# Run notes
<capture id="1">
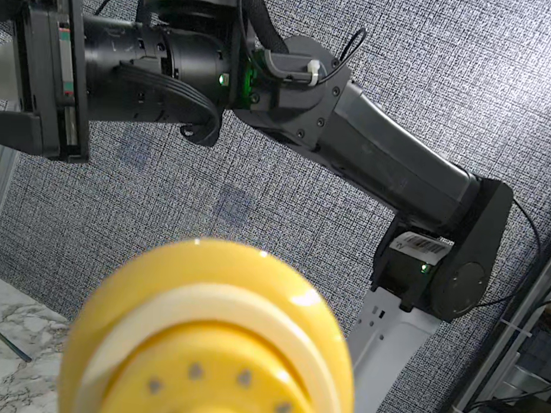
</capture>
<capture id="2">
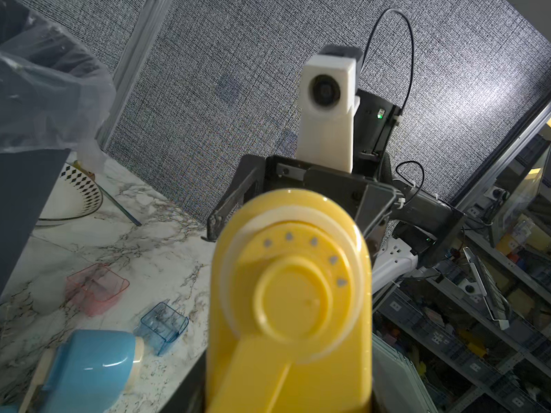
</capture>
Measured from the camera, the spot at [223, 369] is 6.5 cm away.
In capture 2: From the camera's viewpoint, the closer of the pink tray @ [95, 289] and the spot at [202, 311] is the pink tray @ [95, 289].
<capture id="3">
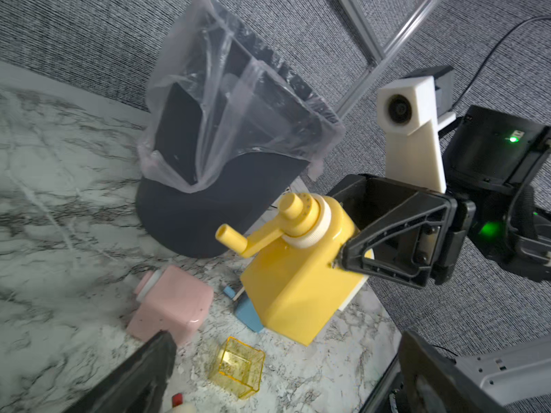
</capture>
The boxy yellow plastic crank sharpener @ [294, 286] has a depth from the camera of 14.0 cm.
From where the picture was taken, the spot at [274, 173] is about 28.9 cm away.
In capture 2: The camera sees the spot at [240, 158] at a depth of 71.2 cm.
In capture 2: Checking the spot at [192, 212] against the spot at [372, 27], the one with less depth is the spot at [372, 27].
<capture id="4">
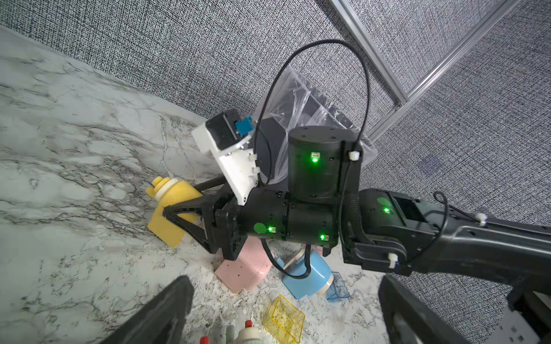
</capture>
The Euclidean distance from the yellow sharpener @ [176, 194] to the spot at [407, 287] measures 82.4 cm.
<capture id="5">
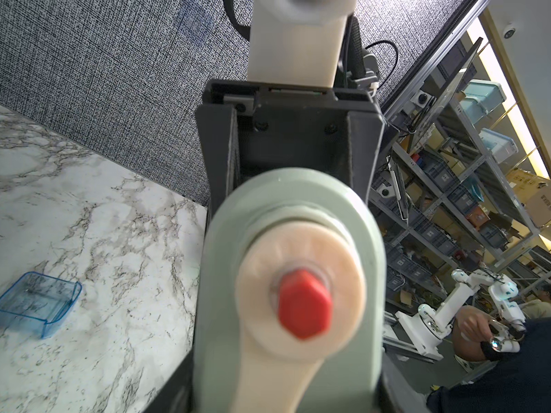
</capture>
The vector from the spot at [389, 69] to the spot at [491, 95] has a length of 171.9 cm.
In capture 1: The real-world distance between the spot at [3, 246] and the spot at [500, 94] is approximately 95.3 cm.
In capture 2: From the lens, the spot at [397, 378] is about 7.1 cm away.
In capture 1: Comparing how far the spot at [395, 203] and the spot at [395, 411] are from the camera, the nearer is the spot at [395, 203].
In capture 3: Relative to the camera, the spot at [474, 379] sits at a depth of 34.8 cm.
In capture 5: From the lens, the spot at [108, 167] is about 50.5 cm away.
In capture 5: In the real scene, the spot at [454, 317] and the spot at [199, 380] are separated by 92.7 cm, point to point.
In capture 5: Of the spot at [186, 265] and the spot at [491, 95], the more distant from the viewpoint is the spot at [491, 95].
